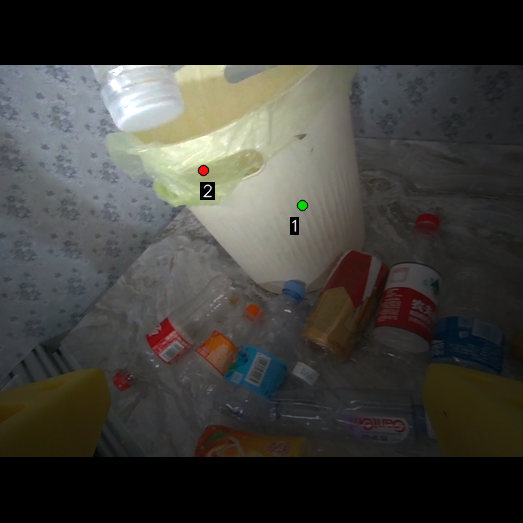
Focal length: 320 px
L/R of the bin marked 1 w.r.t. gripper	Right.
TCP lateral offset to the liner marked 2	5.5 cm left.
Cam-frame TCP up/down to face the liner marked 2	Up.
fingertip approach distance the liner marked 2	23.5 cm.
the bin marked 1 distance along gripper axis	28.0 cm.
